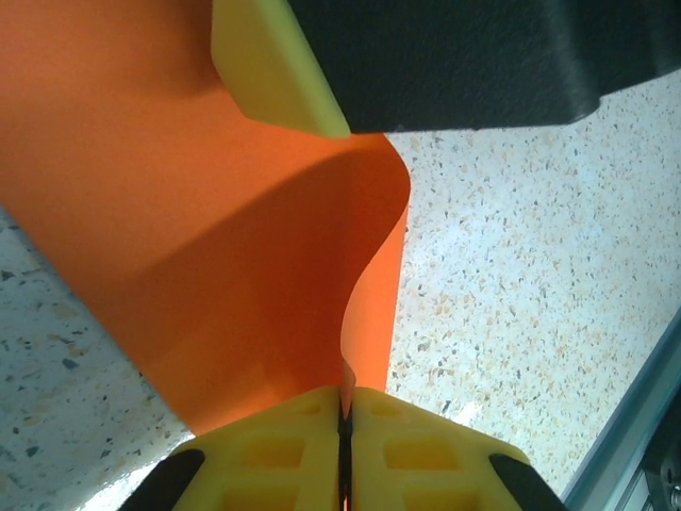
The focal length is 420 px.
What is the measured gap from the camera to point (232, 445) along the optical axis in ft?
0.211

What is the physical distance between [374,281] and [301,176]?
0.040 meters

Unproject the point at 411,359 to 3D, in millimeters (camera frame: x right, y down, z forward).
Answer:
(26, 38, 151)

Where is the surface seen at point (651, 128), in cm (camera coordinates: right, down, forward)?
(20.6, -8.4, 27.1)

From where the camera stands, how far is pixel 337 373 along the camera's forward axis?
0.133 meters

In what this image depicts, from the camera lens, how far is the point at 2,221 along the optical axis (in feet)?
0.280

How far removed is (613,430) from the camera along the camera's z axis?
0.247 m

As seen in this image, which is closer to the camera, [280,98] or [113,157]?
[280,98]

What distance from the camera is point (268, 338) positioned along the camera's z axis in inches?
4.69

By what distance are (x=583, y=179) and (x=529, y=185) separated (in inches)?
2.05

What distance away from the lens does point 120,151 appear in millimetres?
96

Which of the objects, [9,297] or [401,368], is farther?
[401,368]

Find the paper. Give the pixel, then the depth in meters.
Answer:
(213,245), 0.109 meters

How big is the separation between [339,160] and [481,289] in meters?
0.085

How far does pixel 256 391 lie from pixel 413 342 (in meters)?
0.062

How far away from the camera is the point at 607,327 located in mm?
239

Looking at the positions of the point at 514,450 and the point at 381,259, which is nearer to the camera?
the point at 514,450

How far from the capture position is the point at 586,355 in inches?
8.87
